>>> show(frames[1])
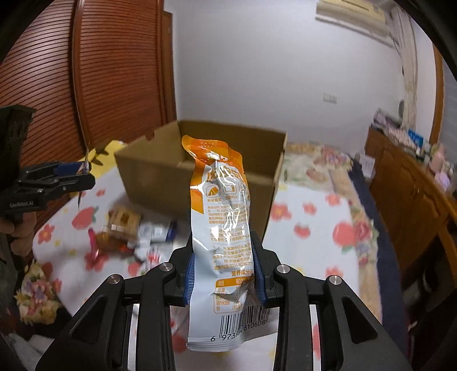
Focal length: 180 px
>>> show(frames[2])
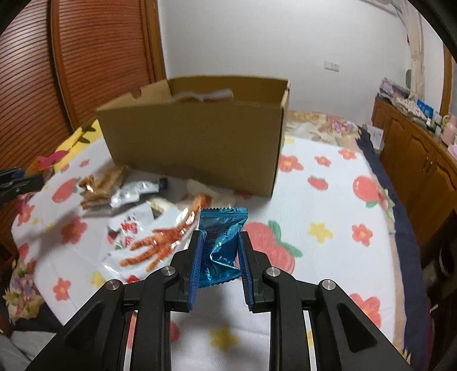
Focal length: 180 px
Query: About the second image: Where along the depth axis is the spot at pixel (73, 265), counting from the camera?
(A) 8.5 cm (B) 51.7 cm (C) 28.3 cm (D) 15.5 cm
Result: (D) 15.5 cm
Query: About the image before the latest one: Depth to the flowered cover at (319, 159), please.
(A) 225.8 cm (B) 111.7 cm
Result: (B) 111.7 cm
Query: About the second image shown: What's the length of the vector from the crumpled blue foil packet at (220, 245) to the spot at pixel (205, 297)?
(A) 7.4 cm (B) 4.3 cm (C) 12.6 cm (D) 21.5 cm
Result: (A) 7.4 cm
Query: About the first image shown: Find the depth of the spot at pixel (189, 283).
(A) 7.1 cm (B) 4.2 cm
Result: (A) 7.1 cm
